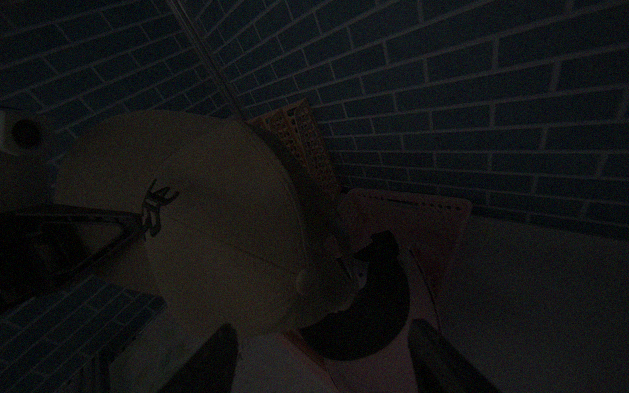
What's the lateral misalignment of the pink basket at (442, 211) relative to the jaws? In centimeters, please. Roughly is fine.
right by 24
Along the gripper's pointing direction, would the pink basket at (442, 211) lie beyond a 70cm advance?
Nope
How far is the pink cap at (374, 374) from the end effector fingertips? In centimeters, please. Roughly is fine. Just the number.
23
